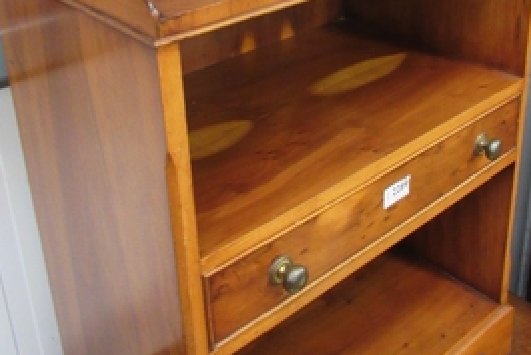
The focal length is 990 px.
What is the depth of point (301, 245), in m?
0.945
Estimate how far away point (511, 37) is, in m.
1.158
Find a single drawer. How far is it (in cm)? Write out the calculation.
Pixel: (355, 225)
Edges: (211, 317), (515, 121)
Span in pixels = √((515 - 211)² + (317 - 121)²) = 362 px
True span ≈ 36.0 cm
Distance = focal length × true span / span in pixels = 990 × 36.0 / 362 = 98.5 cm
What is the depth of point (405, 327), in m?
1.251
